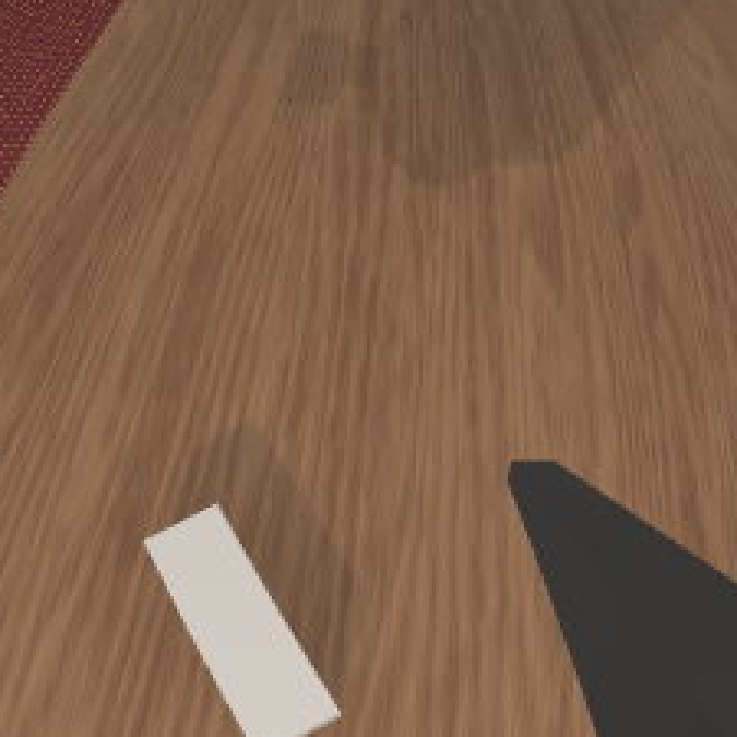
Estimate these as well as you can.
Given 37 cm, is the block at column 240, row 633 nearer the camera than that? yes
